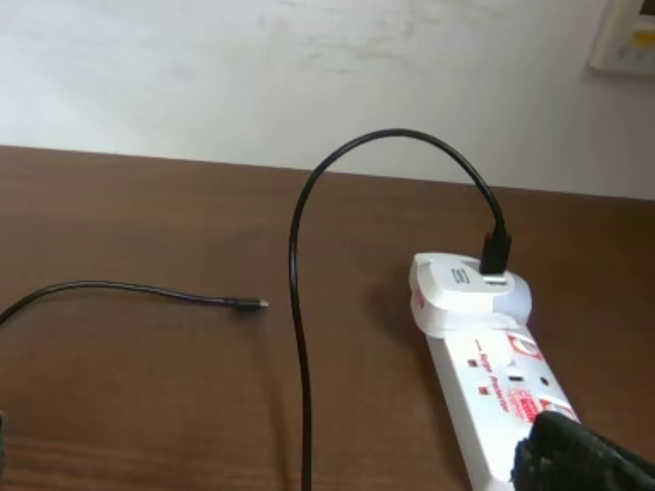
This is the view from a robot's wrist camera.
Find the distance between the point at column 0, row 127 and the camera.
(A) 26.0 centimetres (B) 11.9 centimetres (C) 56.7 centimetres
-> C
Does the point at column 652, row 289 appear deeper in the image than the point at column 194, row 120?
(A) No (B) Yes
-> A
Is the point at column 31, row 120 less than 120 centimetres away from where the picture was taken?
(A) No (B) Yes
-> B
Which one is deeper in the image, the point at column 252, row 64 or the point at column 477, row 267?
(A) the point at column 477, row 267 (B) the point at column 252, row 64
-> B
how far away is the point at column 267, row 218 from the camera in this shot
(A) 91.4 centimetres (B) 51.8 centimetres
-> B
